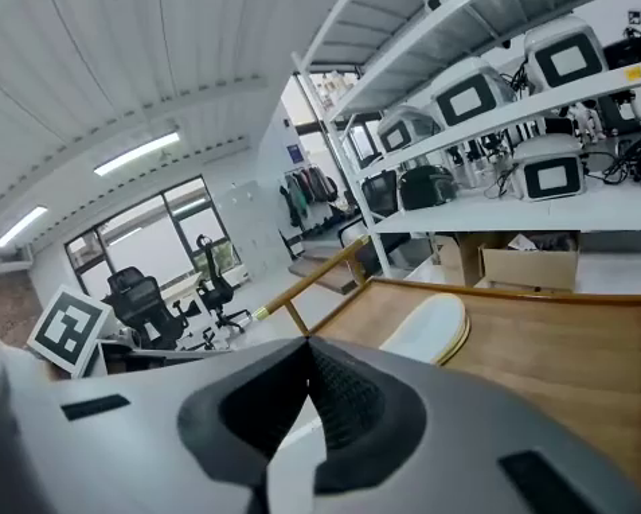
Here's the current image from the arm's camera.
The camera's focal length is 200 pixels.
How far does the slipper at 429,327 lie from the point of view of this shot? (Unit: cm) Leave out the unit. 31.2
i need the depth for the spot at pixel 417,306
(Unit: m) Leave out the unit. 0.432
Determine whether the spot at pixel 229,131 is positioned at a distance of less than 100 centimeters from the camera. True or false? False
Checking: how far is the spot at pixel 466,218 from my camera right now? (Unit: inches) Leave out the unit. 32.3
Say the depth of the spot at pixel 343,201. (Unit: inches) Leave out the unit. 205.3
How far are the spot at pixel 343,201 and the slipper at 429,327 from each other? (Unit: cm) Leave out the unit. 516.6
